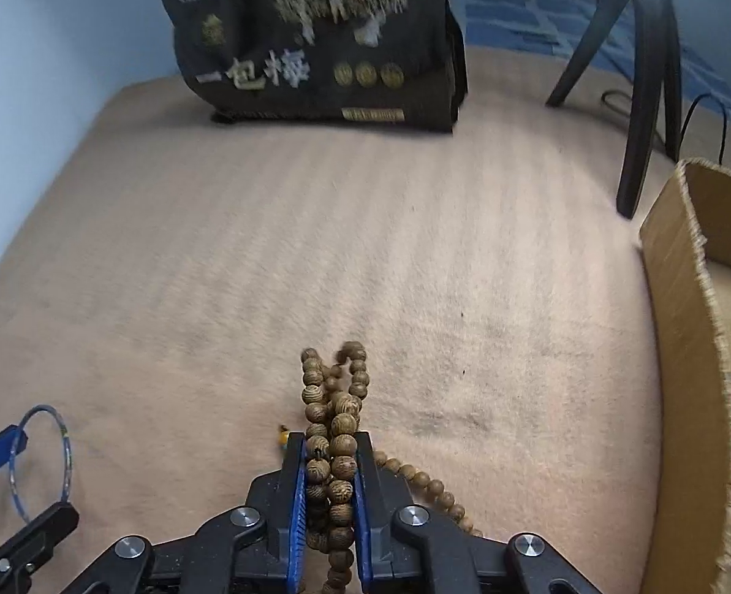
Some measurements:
**Question:** Is it more than 0.34 m from the camera to the surface at (396, 452)? Reply YES or NO.
**Answer:** NO.

**Question:** Does the surface at (181, 185) appear deeper in the image than the surface at (256, 346)? Reply YES or NO.
**Answer:** YES.

**Question:** How much distance separates the camera from the surface at (48, 229), in meters? Just the number.
**Answer:** 0.291

**Question:** From where this photo was taken, how far away is the surface at (249, 87), in meters? Just the number.
**Answer:** 0.273

**Question:** What's the distance from my viewpoint to the surface at (257, 54), in meters? Just the number.
**Answer:** 0.249

**Question:** Any idea how far the surface at (396, 452) is from the surface at (48, 229), in meters? Just the number.
**Answer:** 0.401

**Question:** What's the camera depth reading for the surface at (519, 175), in meters? Just the number.
**Answer:** 0.222

**Question:** Estimate, in the real 3D scene, the distance from the surface at (257, 54) to the surface at (519, 175). Answer in meters. Just the number.
**Answer:** 0.216

